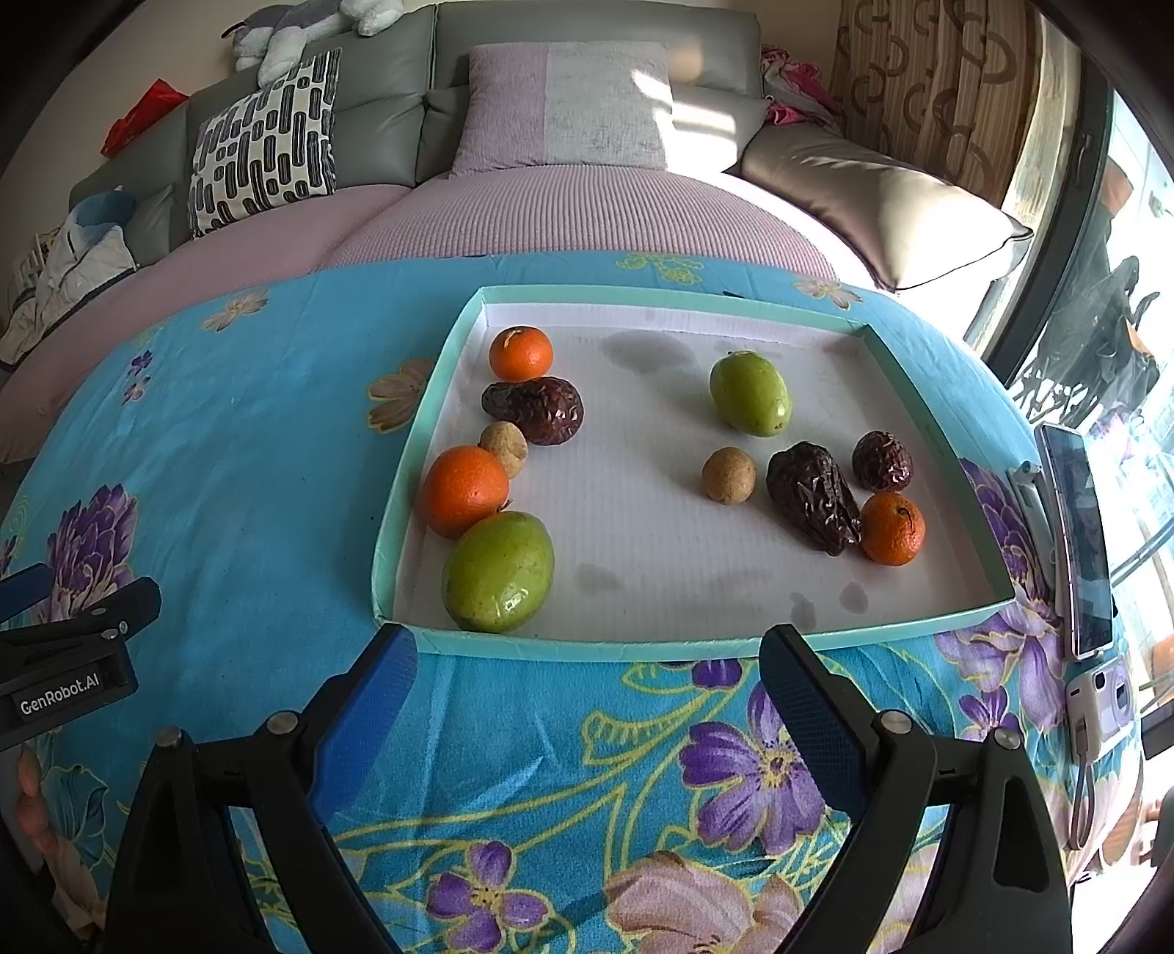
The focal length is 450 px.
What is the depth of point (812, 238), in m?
0.467
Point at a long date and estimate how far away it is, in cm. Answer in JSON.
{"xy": [811, 496], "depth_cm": 18.2}
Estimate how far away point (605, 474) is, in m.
0.217
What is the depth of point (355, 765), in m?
0.068
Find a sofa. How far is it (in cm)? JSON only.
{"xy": [514, 206], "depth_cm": 45.8}
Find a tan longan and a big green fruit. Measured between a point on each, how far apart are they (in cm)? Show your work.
Tan longan: at (505, 448), depth ≈ 19.9 cm
Big green fruit: at (497, 573), depth ≈ 14.9 cm
Offset across the image ≈ 4.9 cm
Depth offset = 19.9 − 14.9 = 5.0 cm
Distance = √(offset across the image² + depth offset²) = √(4.9² + 5.0²) = 7.0 cm
